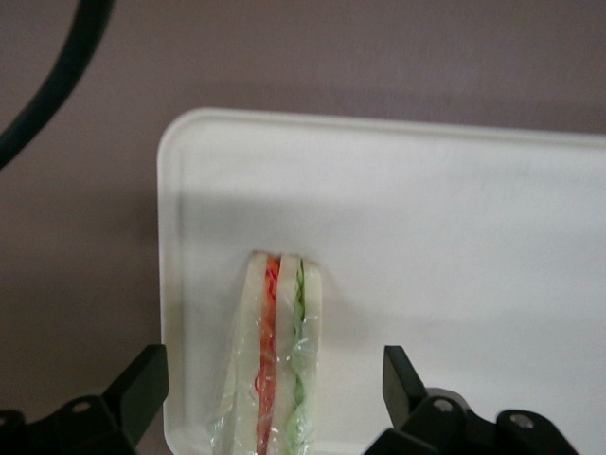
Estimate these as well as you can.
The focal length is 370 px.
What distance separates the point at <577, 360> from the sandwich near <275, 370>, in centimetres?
~21.0 cm
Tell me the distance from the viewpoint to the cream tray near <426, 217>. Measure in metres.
Roughly 0.238 m.
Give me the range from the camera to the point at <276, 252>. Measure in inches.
Its depth is about 9.8 in.
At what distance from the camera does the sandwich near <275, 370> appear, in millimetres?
The depth is 225 mm.
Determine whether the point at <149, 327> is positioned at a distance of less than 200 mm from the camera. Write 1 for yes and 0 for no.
0
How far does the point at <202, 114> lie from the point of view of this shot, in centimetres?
About 23.1 cm from the camera.
